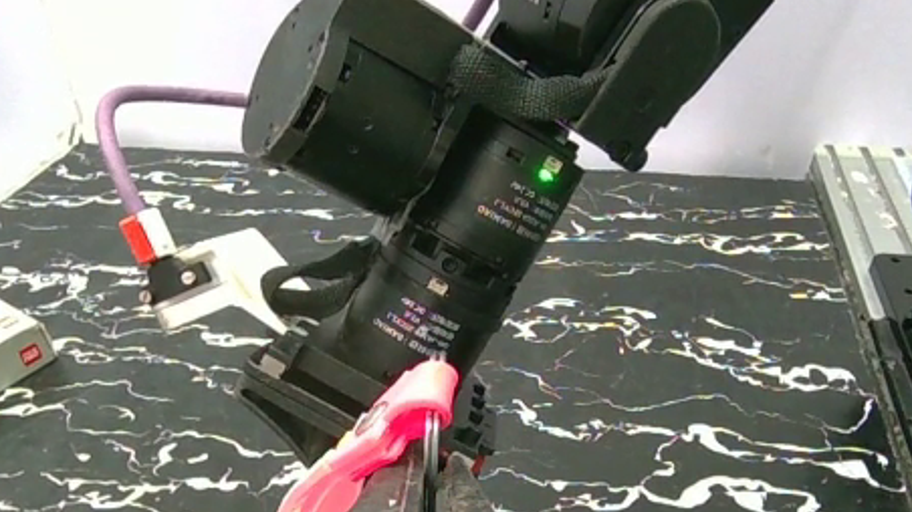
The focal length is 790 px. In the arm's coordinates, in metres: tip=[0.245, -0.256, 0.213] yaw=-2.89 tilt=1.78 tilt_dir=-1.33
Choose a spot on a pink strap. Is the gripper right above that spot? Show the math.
Pink strap: pixel (325, 492)
Spot straight below the gripper: (429, 476)
Offset right in the picture ≈ -0.018 m
Offset up in the picture ≈ -0.009 m
Picture right, in the arm's axes = (cos(yaw), sin(yaw)) = (cos(-2.89), sin(-2.89)) = (-0.969, -0.249)
Picture up, in the arm's axes = (-sin(yaw), cos(yaw)) = (0.249, -0.969)
Move = offset right · picture right + offset up · picture up = -0.018 · (-0.969, -0.249) + (-0.009) · (0.249, -0.969) = (0.015, 0.013) m
Goal = tip + move = (0.245, -0.256) + (0.015, 0.013) = (0.260, -0.243) m
Distance to move = √(0.015² + 0.013²) = 0.01985 m
Lined up (within 0.02 m)? 0.01985 < 0.02, so yes
